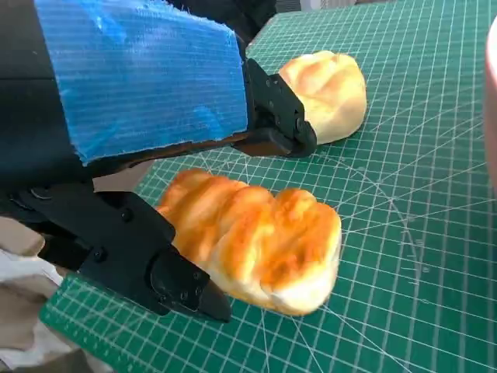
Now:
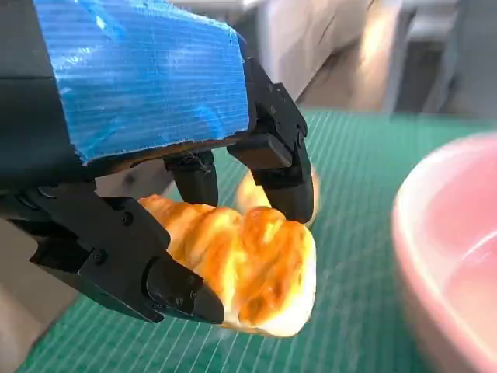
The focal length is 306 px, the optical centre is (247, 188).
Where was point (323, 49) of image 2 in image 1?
out of view
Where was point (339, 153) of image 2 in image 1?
[398, 37]
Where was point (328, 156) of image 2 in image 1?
[382, 43]
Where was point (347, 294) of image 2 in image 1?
[415, 194]
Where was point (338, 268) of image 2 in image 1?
[401, 166]
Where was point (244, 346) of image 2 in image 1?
hidden
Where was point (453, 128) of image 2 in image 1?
out of view
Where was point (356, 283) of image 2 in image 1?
[427, 181]
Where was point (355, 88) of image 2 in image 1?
out of view
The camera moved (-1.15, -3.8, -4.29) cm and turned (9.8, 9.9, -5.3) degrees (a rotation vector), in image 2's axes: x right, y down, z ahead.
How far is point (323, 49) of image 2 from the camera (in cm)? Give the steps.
Same point in image 1: out of view, so can't triangulate
Depth by eye ~ 209.9 cm
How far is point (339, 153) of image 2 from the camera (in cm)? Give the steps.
Same point in image 1: (398, 37)
Lens distortion: small
Corrected for the turn = (398, 37) rotated by (-9.8, -9.9, 5.3) degrees = (339, 115)
Shift in y = 115 - 153 = -38 px
Pixels from centre = 115 - 188 = -73 px
Depth = (focal length * move down - pixels from centre * move ahead) / shift = (306 * (-3.8) - (-73) * (-4.29)) / (-38) = (-1162.8 - 313.17) / (-38) = -1475.97 / (-38) = 38.8 cm
